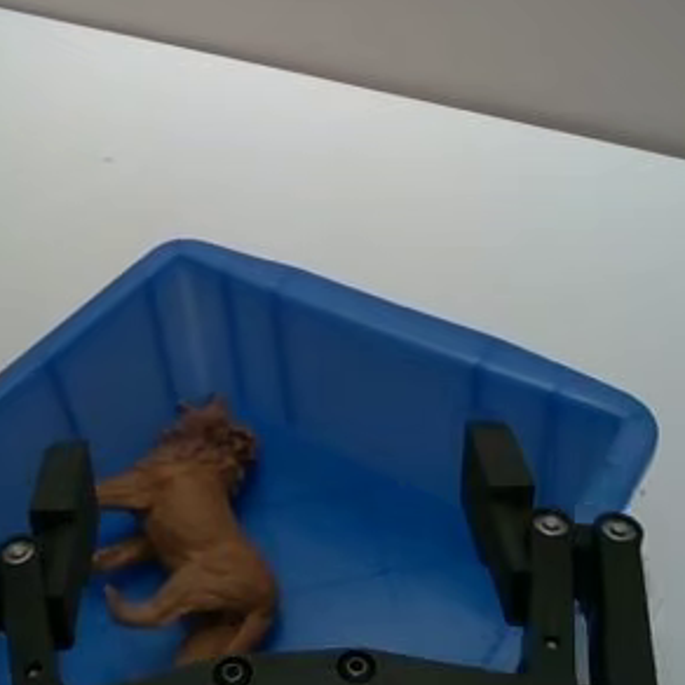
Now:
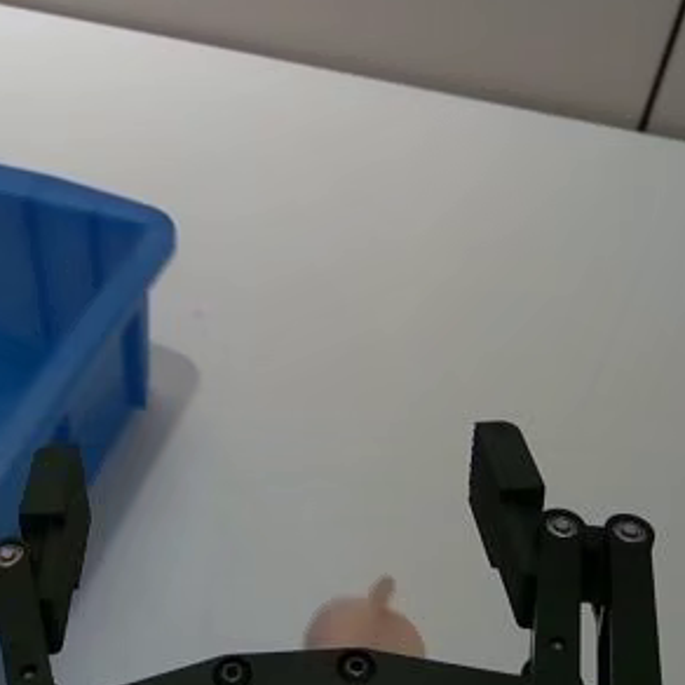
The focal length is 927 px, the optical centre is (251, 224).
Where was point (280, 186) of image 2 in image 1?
out of view
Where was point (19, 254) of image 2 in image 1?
[457, 421]
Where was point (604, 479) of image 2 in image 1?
out of view
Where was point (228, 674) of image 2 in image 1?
on the gripper
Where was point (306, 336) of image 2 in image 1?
out of view
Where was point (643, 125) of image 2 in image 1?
out of view
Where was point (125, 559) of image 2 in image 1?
out of view
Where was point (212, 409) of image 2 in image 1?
[680, 633]
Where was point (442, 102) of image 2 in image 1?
out of view
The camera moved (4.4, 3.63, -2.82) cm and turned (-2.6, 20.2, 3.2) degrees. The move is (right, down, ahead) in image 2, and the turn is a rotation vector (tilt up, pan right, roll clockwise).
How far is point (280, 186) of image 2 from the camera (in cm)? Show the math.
Match in image 1: out of view, so can't triangulate
Depth ≈ 43.8 cm
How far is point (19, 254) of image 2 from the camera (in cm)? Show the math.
Match in image 1: (457, 421)
Lens distortion: small
Corrected for the turn = (457, 421) rotated by (2.6, -20.2, -3.2) degrees = (135, 372)
Parallax in y = 372 - 254 = 118 px
Pixels from centre = 372 - 224 = 148 px
Depth = (focal length * move down - pixels from centre * move ahead) / parallax = (927 * 3.63 - 148 * (-2.82)) / 118 = (3365.01 - (-417.36)) / 118 = 3782.37 / 118 = 32.1 cm
